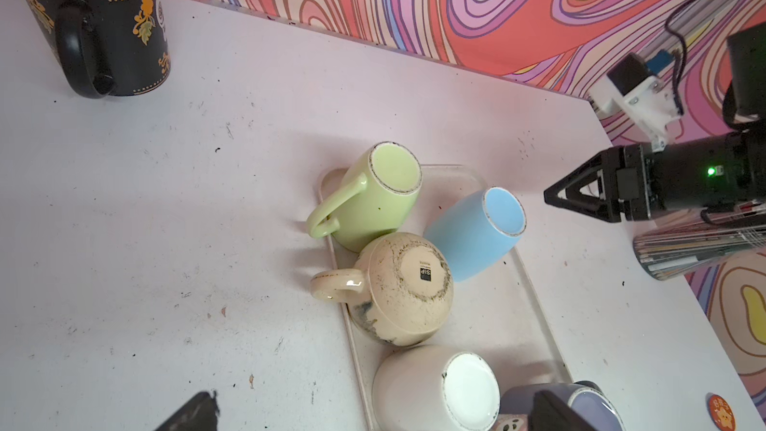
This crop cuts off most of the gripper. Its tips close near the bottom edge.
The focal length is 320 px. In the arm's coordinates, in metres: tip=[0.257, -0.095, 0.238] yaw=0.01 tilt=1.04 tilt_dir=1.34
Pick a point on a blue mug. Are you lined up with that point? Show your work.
Blue mug: pixel (478, 229)
Where the gripper would land if lowered vertically: (270, 425)
Offset right in the picture ≈ 0.171 m
Offset up in the picture ≈ 0.160 m
Picture right, in the arm's axes = (cos(yaw), sin(yaw)) = (cos(0.01), sin(0.01)) = (1.000, 0.010)
Picture up, in the arm's axes = (-sin(yaw), cos(yaw)) = (-0.010, 1.000)
Move = offset right · picture right + offset up · picture up = 0.171 · (1.000, 0.010) + 0.160 · (-0.010, 1.000) = (0.169, 0.162) m
New position = tip + move = (0.257, -0.095) + (0.169, 0.162) = (0.426, 0.067) m
Distance to move = √(0.169² + 0.162²) = 0.234 m
Lined up (within 0.02 m)? 0.234 ≥ 0.02, so no
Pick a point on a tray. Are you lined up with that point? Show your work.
Tray: pixel (497, 324)
Where the gripper would land if lowered vertically: (270, 425)
Offset right in the picture ≈ 0.261 m
Offset up in the picture ≈ 0.101 m
Picture right, in the arm's axes = (cos(yaw), sin(yaw)) = (cos(0.01), sin(0.01)) = (1.000, 0.010)
Picture up, in the arm's axes = (-sin(yaw), cos(yaw)) = (-0.010, 1.000)
Move = offset right · picture right + offset up · picture up = 0.261 · (1.000, 0.010) + 0.101 · (-0.010, 1.000) = (0.260, 0.104) m
New position = tip + move = (0.257, -0.095) + (0.260, 0.104) = (0.517, 0.009) m
Distance to move = √(0.260² + 0.104²) = 0.280 m
Lined up (within 0.02 m)? 0.280 ≥ 0.02, so no
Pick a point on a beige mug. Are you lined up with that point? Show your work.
Beige mug: pixel (394, 290)
Where the gripper would land if lowered vertically: (270, 425)
Offset right in the picture ≈ 0.077 m
Offset up in the picture ≈ 0.091 m
Picture right, in the arm's axes = (cos(yaw), sin(yaw)) = (cos(0.01), sin(0.01)) = (1.000, 0.010)
Picture up, in the arm's axes = (-sin(yaw), cos(yaw)) = (-0.010, 1.000)
Move = offset right · picture right + offset up · picture up = 0.077 · (1.000, 0.010) + 0.091 · (-0.010, 1.000) = (0.076, 0.092) m
New position = tip + move = (0.257, -0.095) + (0.076, 0.092) = (0.333, -0.003) m
Distance to move = √(0.076² + 0.092²) = 0.119 m
Lined up (within 0.02 m)? 0.119 ≥ 0.02, so no
